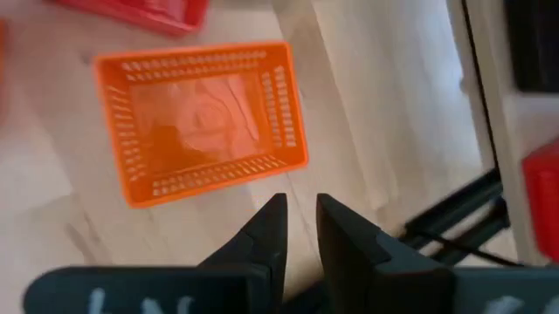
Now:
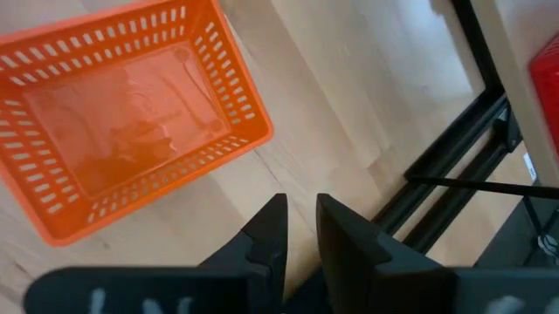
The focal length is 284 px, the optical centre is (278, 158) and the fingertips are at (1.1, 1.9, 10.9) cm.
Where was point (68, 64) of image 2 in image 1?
[168, 73]
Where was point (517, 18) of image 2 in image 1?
[519, 119]
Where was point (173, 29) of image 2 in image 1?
[249, 62]
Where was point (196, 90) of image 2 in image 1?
[251, 112]
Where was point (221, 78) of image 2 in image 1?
[276, 108]
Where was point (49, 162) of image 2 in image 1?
[134, 142]
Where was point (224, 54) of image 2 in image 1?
[284, 92]
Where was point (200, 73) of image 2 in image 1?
[259, 100]
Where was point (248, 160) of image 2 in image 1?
[279, 181]
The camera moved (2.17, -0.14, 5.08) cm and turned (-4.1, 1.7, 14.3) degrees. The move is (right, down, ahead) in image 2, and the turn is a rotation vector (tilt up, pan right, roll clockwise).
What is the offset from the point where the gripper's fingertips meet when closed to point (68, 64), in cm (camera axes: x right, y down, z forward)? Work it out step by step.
In image 1: (168, 73)
Lens distortion: small
Corrected for the turn = (168, 73) rotated by (4.1, -1.7, -14.3) degrees = (135, 82)
Shift in x = 135 - 68 = 67 px
Pixels from centre = 135 - 278 = -143 px
Depth = (focal length * move right - pixels from centre * move ahead) / shift = (284 * 2.17 - (-143) * 5.08) / 67 = (616.28 - (-726.44)) / 67 = 1342.72 / 67 = 20.0 cm
Right of the camera: about -15.0 cm
Down from the camera: about -6.7 cm
From the fingertips = (right, down, depth) - fingertips = (-15.0, -6.7, 20.0) - (1.1, 1.9, 10.9) = (-16.1, -8.6, 9.1) cm
Would the fingertips close on that exact spot? no
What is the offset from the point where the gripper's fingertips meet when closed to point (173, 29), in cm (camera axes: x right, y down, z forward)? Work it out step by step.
In image 1: (249, 62)
Lens distortion: small
Corrected for the turn = (249, 62) rotated by (4.1, -1.7, -14.3) degrees = (214, 50)
Shift in x = 214 - 173 = 41 px
Pixels from centre = 214 - 278 = -64 px
Depth = (focal length * move right - pixels from centre * move ahead) / shift = (284 * 2.17 - (-64) * 5.08) / 41 = (616.28 - (-325.12)) / 41 = 941.4 / 41 = 23.0 cm
Right of the camera: about -8.6 cm
Down from the camera: about -10.6 cm
From the fingertips = (right, down, depth) - fingertips = (-8.6, -10.6, 23.0) - (1.1, 1.9, 10.9) = (-9.7, -12.5, 12.1) cm
Would the fingertips close on that exact spot? no
